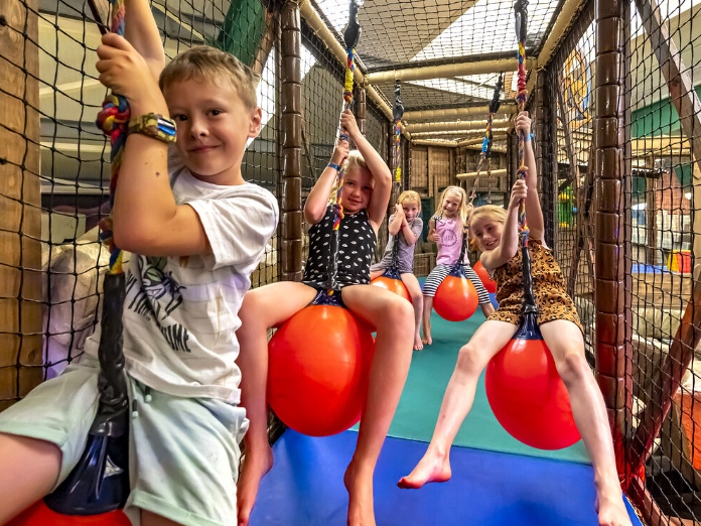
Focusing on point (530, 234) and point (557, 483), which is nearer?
point (557, 483)

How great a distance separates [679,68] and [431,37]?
5.48 ft

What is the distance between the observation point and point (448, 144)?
7.03 meters

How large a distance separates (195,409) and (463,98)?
4.32m

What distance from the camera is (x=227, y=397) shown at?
2.41 feet

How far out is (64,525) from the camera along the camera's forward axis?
0.54 meters

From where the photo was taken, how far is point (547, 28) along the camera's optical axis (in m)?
2.43

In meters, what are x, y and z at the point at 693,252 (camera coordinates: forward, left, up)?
(1.83, -1.40, 0.04)

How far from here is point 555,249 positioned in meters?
3.13

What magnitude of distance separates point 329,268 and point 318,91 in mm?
2609

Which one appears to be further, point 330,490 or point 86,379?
point 330,490

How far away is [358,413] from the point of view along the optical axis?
1136mm

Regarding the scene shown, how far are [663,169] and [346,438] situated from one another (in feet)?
5.09

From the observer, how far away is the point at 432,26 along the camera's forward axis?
2.73 m

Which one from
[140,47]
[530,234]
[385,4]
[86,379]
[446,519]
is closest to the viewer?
[86,379]

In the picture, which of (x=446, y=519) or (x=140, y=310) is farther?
(x=446, y=519)

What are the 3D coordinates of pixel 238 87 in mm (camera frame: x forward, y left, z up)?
(779, 207, 323)

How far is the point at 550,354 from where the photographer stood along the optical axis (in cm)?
139

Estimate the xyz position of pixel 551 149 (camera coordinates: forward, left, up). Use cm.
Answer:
(293, -134, 76)

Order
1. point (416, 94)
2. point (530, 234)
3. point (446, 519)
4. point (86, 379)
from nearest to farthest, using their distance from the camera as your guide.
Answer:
1. point (86, 379)
2. point (446, 519)
3. point (530, 234)
4. point (416, 94)

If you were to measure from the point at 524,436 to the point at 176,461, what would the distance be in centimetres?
110

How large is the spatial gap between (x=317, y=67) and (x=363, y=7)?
43 centimetres

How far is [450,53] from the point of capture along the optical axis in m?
3.27
